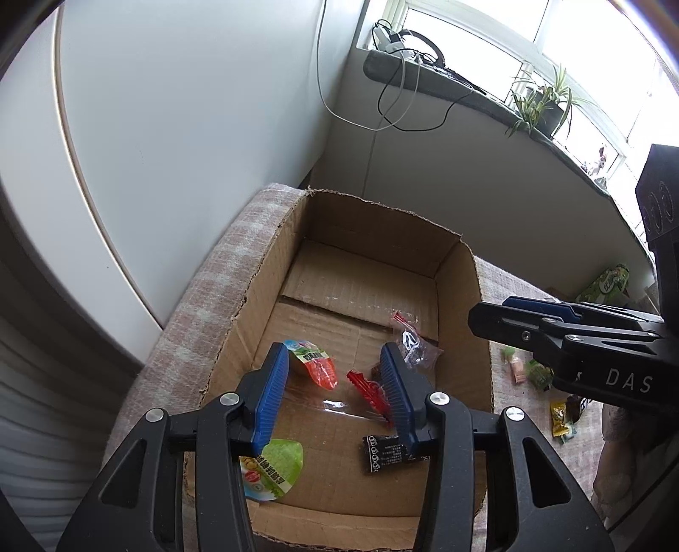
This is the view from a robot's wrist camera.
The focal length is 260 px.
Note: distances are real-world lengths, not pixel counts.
Q1. I'm wondering how far the spot at pixel x=339, y=256 is from the spot at pixel x=535, y=243.
A1. approximately 75.8cm

Q2. I'm wondering how far the spot at pixel x=372, y=332 is from the spot at pixel x=347, y=504.
A2. approximately 14.4cm

Q3. I'm wondering how far the spot at pixel x=303, y=421 is from the spot at pixel x=290, y=231.
A3. approximately 15.4cm

Q4. checking depth order, the spot at pixel x=290, y=231 or the spot at pixel x=535, y=243 nearer the camera?
A4. the spot at pixel x=290, y=231

Q5. Could you estimate how far the spot at pixel x=347, y=504 is from the camera?
A5. approximately 13.1cm

